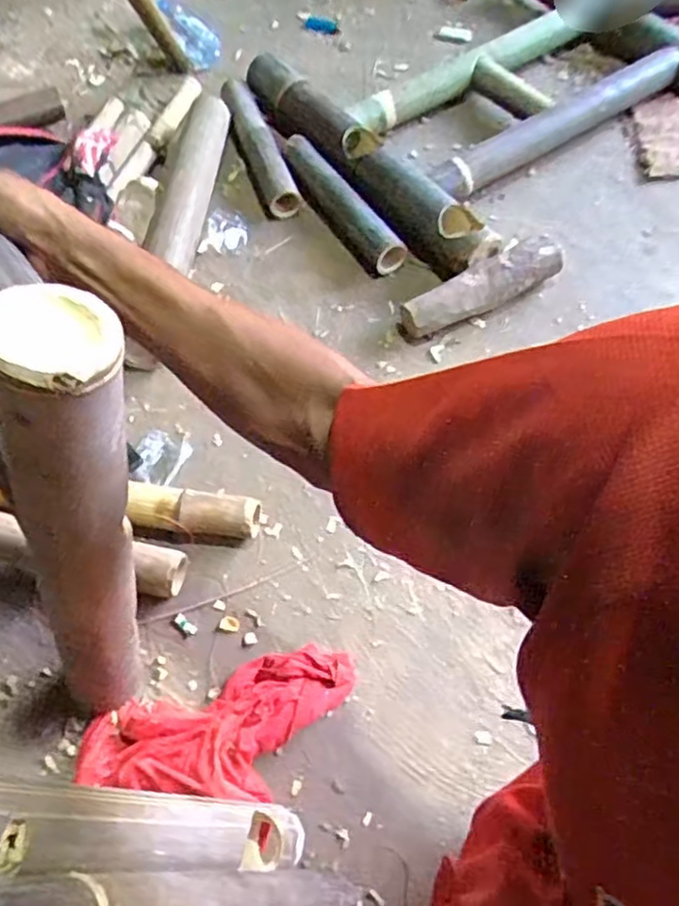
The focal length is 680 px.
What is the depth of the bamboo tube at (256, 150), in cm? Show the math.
Edges: (227, 79), (290, 217)
Actual size ≈ 26.9 cm
Size in the image = √((290 - 227)² + (217 - 79)²) = 152 px
Depth = focal length · actual size / size in the image = 680 · 26.9 / 152 = 120.3 cm
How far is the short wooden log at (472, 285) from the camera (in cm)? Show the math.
Edges: (401, 331), (560, 247)
Actual size ≈ 26.3 cm
Size in the image = √((560 - 401)² + (331 - 247)²) = 180 px
Depth = focal length · actual size / size in the image = 680 · 26.3 / 180 = 99.4 cm
